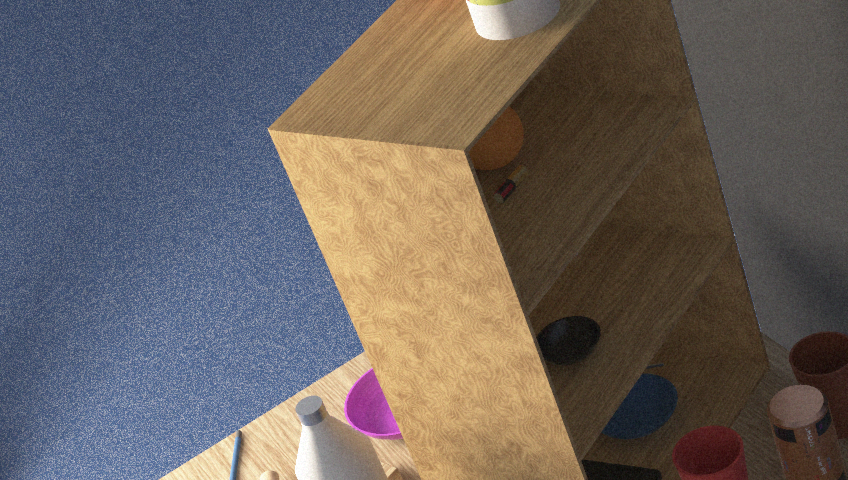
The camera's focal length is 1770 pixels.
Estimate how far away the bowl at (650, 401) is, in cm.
221.9
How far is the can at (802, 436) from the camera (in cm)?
185.7
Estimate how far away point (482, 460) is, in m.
1.92
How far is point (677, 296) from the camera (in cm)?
198.2
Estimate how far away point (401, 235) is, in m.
1.74
